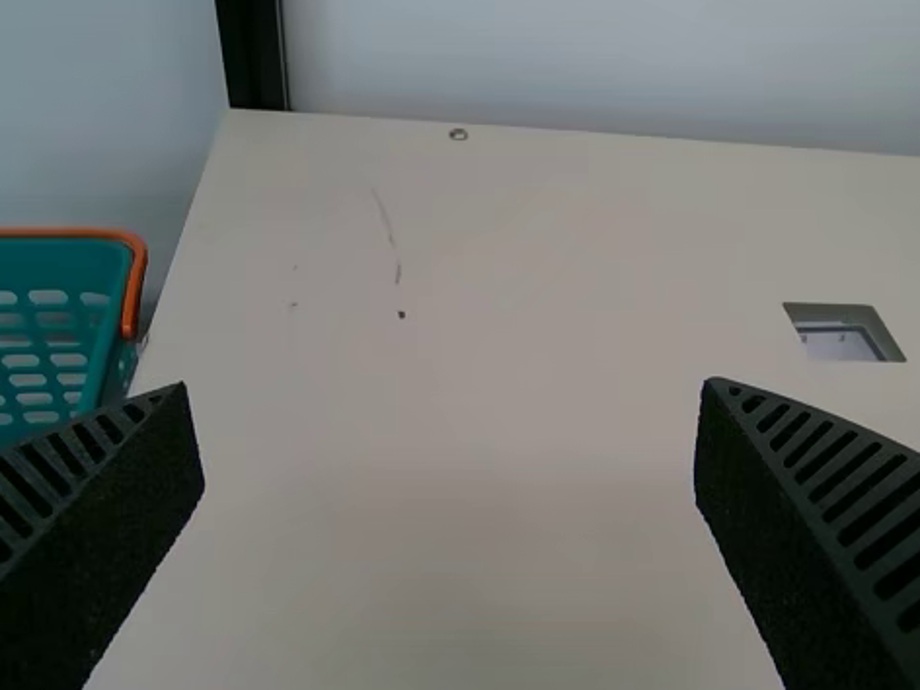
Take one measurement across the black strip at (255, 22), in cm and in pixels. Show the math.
Actual size ≈ 4.0 cm
Edge pixels: (218, 26), (278, 21)
Size in the image = √((278 − 218)² + (26 − 21)²) = 60 px
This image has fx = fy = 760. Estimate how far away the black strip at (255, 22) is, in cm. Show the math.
Depth = focal length × actual size ÷ size in the image = 760 × 4.0 ÷ 60 = 50.7 cm
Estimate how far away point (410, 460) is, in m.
0.35
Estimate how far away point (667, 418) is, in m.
0.39
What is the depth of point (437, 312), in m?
0.42
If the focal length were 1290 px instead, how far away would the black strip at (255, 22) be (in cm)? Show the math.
Depth = focal length × actual size ÷ size in the image = 1290 × 4.0 ÷ 60 = 86.0 cm
